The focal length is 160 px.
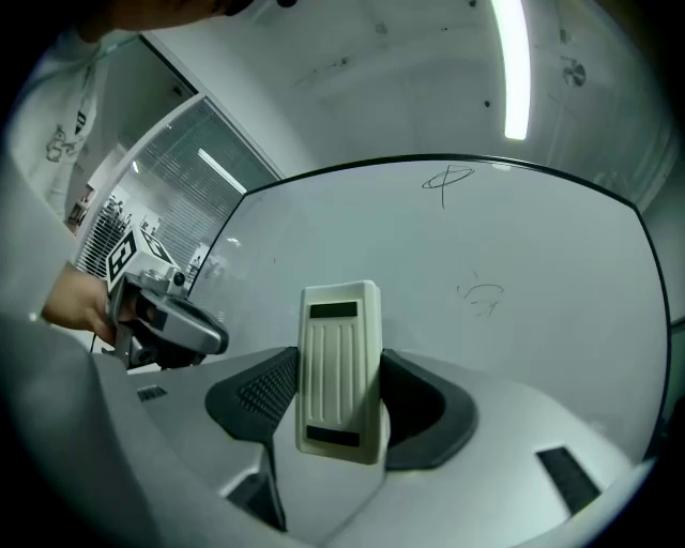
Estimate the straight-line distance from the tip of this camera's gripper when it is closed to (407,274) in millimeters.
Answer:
123

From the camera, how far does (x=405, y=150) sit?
1830mm

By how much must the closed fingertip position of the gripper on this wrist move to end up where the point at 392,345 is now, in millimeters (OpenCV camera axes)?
(58, 24, 52)

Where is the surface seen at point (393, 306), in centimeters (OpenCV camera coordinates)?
(5.6, 3.9, 17.6)

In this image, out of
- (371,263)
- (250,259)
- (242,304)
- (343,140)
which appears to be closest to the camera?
(371,263)

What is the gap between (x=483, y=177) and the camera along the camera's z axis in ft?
0.617

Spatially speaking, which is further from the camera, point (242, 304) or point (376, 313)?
point (242, 304)

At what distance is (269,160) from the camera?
1.202 meters

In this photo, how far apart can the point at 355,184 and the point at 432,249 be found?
202mm

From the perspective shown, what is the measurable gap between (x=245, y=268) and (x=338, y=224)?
0.235m

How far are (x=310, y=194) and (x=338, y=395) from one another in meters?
0.371

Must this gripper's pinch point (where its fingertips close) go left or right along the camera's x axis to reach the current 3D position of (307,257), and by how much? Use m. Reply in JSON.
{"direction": "left", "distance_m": 0.052}

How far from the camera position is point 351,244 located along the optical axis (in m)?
0.237

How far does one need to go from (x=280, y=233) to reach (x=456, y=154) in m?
0.383

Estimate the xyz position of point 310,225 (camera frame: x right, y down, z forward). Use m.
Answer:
(-0.062, -0.088, 0.295)

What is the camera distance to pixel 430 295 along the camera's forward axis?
0.163 meters

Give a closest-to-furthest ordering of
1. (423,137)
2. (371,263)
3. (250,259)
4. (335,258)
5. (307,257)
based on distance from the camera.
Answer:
(371,263), (335,258), (307,257), (250,259), (423,137)

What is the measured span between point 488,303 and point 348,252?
7.29 inches

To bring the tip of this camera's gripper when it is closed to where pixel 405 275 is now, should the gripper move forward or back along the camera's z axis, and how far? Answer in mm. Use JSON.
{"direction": "forward", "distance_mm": 78}

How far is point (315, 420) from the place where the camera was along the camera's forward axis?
0.074 m

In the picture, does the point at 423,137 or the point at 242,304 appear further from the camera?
the point at 423,137

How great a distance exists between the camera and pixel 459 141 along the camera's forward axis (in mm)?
1410

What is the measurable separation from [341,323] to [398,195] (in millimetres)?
230

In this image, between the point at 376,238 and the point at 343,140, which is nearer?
the point at 376,238

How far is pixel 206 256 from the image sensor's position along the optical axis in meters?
0.500

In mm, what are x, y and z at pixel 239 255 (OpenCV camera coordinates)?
(-268, -43, 374)

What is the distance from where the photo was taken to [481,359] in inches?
4.59
